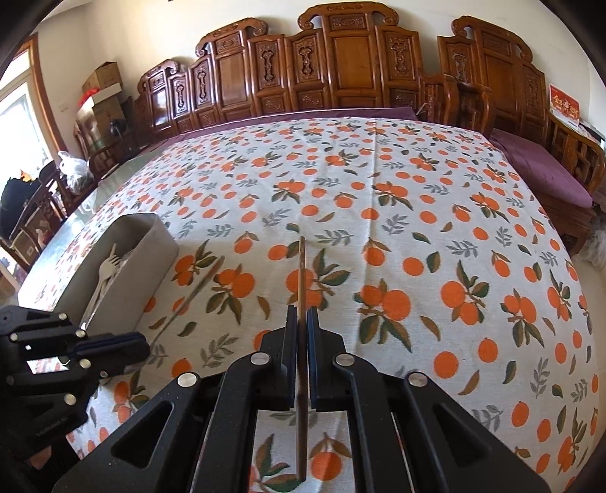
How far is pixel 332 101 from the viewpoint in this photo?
1005 millimetres

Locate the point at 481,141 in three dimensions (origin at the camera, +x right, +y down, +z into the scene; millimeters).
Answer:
(424, -269, 375)

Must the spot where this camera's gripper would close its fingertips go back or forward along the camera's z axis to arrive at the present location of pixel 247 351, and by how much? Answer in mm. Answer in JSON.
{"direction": "forward", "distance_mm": 39}

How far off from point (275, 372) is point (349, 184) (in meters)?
0.272

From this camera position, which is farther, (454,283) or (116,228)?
(116,228)

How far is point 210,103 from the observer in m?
1.182

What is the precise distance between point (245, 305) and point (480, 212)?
29.1 cm

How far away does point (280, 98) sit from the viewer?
1068 mm

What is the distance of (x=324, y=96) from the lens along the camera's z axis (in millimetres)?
1003

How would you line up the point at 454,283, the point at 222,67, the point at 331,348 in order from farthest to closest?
the point at 222,67 → the point at 454,283 → the point at 331,348

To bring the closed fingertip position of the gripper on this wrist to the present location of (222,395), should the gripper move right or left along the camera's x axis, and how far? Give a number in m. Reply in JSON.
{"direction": "left", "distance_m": 0.025}

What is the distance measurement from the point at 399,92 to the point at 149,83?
1.792m

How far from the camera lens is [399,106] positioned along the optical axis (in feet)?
2.983

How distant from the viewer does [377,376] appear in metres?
0.069

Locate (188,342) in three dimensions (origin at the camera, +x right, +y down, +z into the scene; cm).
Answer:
(-10.0, 7.6, 17.9)

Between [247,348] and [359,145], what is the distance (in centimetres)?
37.9

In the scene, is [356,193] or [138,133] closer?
[356,193]

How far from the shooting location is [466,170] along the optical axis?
292 millimetres

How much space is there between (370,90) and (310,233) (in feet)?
3.578

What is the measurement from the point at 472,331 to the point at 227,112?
1.534m

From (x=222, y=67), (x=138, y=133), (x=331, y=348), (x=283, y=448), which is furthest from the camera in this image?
(x=138, y=133)

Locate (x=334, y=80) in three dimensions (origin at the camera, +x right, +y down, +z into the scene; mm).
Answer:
(167, -890, 934)

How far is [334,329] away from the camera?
17.0 cm

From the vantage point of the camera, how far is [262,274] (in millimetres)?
217

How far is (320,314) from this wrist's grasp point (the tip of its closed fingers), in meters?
0.054

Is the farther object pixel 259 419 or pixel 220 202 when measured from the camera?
pixel 220 202

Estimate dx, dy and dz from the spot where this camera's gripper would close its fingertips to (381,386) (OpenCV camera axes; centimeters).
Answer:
(2.5, 0.6, -6.5)
